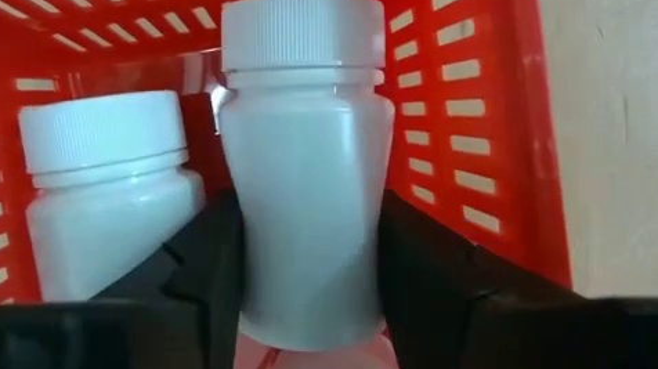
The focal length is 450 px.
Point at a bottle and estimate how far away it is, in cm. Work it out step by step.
Position in the image: (119, 196)
Endpoints: (28, 207), (200, 181)
Apparent size = √((200 - 28)² + (207 - 181)²) = 174 px
Real size ≈ 3.6 cm
Depth = focal length × real size / apparent size = 450 × 3.6 / 174 = 9.3 cm
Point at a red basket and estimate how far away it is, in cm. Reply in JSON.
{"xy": [0, 17], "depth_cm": 10.1}
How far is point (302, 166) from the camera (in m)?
0.088
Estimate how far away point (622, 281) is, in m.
0.123
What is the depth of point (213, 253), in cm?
7.2
